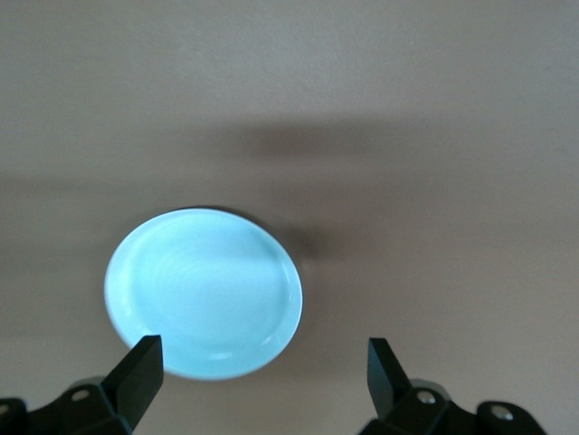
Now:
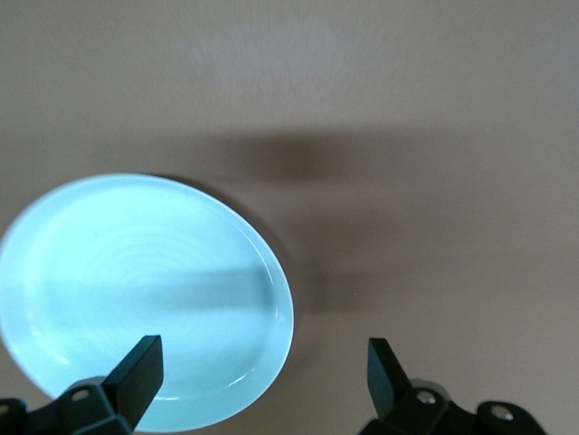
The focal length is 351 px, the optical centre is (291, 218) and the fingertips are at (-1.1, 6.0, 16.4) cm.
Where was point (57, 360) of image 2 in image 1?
[141, 330]
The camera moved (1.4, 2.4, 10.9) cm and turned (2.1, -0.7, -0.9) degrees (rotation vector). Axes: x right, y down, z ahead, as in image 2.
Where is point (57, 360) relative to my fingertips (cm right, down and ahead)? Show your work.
Same point in image 1: (141, 330)
Lens distortion: small
Corrected for the turn = (141, 330) rotated by (-2.1, 0.7, 0.9) degrees = (142, 341)
Disparity in x = 142 - 57 = 85 px
Pixels from centre = 142 - 291 = -149 px
Depth = (focal length · move right - pixels from centre · move ahead) / disparity = (351 · 1.4 - (-149) · 10.9) / 85 = (491.4 - (-1624.1)) / 85 = 2115.5 / 85 = 24.9 cm
Right of the camera ≈ -16.9 cm
Down from the camera ≈ 10.1 cm
From the fingertips = (right, down, depth) - fingertips = (-16.9, 10.1, 24.9) - (-1.1, 6.0, 16.4) = (-15.8, 4.1, 8.5) cm
Between the fingers? no
